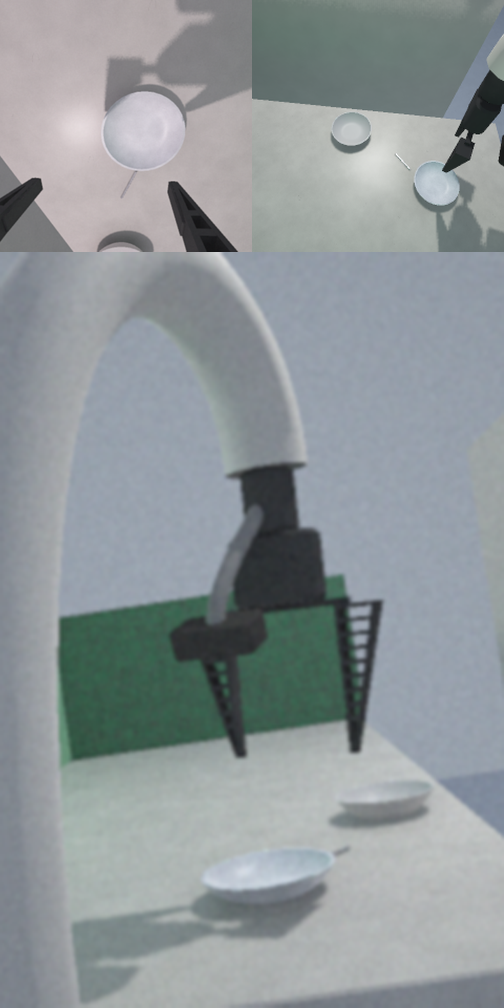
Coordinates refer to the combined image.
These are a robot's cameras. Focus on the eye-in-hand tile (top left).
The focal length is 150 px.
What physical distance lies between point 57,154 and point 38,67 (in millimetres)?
125

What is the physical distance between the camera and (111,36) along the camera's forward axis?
18.1 cm

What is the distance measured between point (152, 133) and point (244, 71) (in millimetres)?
150

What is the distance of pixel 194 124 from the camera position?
0.700 feet

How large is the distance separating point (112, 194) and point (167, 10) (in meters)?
0.277

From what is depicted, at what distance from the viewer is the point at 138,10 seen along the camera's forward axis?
6.76 inches

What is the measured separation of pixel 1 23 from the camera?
0.179m

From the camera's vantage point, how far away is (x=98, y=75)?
0.194 meters

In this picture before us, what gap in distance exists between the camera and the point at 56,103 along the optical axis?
20.6cm

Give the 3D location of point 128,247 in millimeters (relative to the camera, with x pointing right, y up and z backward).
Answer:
(5, -211, -254)

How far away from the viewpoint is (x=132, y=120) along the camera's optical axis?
0.208 meters

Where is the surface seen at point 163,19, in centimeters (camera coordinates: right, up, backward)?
(4.6, 12.9, -17.4)

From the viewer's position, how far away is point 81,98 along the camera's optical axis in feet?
0.669

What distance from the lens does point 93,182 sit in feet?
0.804

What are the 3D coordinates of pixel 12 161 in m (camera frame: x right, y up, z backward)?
(-0.174, -0.055, -0.234)
